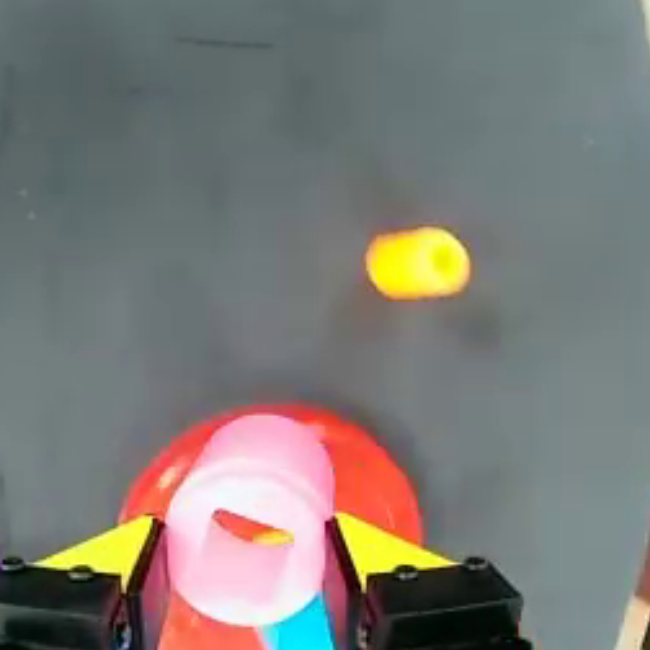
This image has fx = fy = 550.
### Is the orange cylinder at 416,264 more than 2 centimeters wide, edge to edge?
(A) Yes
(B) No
A

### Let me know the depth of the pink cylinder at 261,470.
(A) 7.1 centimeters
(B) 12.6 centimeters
B

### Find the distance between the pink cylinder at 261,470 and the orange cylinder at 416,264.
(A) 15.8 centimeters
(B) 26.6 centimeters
A

